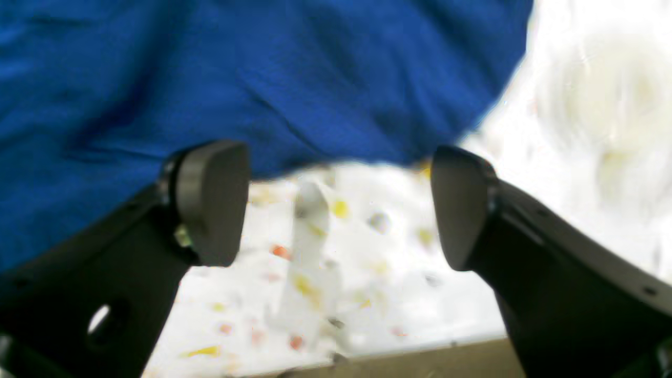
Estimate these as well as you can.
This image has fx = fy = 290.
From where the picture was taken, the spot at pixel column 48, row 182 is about 8 inches away.
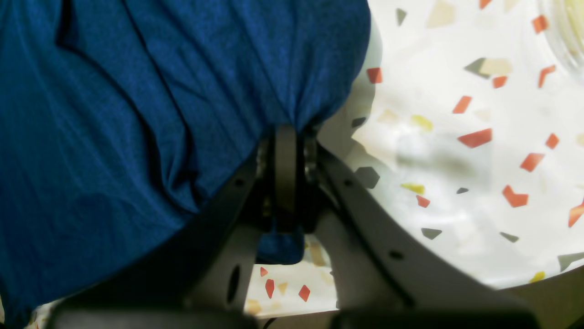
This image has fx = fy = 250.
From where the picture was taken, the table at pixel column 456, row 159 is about 5 inches away.
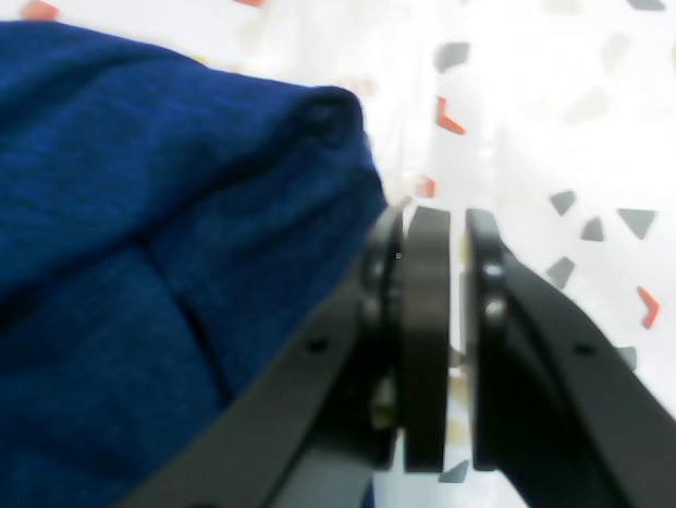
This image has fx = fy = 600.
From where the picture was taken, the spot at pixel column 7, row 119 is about 6 inches away.
